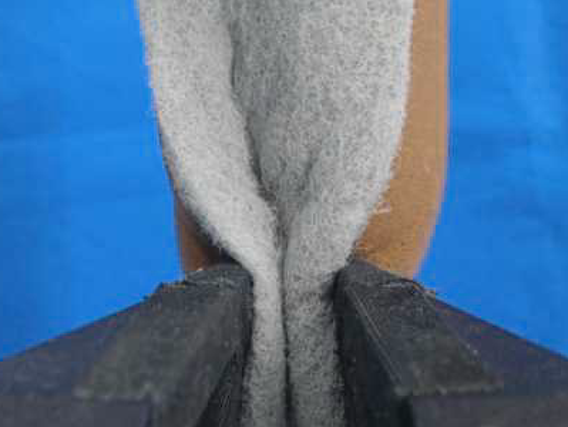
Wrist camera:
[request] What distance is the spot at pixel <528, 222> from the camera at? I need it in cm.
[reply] About 32.8 cm from the camera.
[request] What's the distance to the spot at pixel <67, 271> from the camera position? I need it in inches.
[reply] Its depth is about 13.5 in.
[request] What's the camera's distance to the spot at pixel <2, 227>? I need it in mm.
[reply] 351 mm, roughly.
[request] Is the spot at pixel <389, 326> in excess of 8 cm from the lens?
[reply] Yes.
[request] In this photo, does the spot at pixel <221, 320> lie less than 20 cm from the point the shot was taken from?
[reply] Yes.
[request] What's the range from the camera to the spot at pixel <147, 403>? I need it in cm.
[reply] Roughly 8.9 cm.
